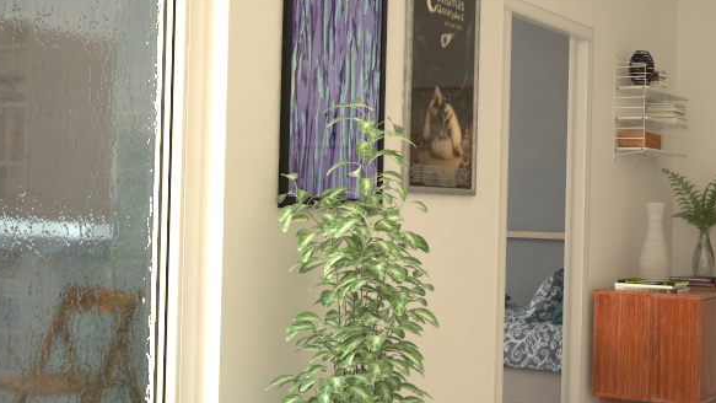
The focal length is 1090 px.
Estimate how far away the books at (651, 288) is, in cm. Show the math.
Endpoints: (613, 287), (688, 288)
Actual span: about 37.3 cm
Apparent span = sqrt((688 - 613)^2 + (288 - 287)^2) = 75 px
Depth = focal length * actual span / apparent span = 1090 * 37.3 / 75 = 542.1 cm
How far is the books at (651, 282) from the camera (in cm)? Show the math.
Endpoints: (614, 283), (688, 283)
Actual span: about 37.1 cm
Apparent span = 688 - 614 = 74 px
Depth = focal length * actual span / apparent span = 1090 * 37.1 / 74 = 546.5 cm
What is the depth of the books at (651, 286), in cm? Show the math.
Endpoints: (613, 286), (687, 287)
Actual span: about 37.1 cm
Apparent span = sqrt((687 - 613)^2 + (287 - 286)^2) = 74 px
Depth = focal length * actual span / apparent span = 1090 * 37.1 / 74 = 546.5 cm
